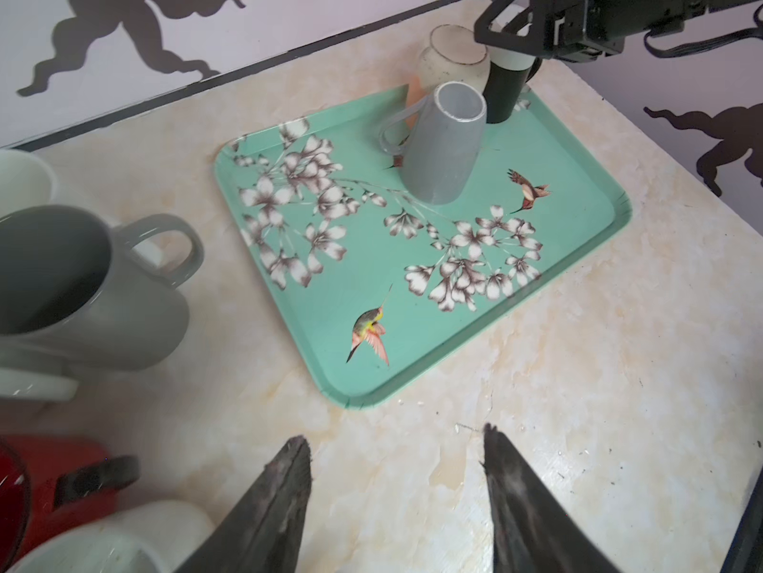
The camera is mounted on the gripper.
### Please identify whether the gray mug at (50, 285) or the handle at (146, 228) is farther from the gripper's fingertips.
gray mug

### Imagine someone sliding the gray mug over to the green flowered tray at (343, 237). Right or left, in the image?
right

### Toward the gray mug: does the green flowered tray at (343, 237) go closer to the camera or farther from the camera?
closer

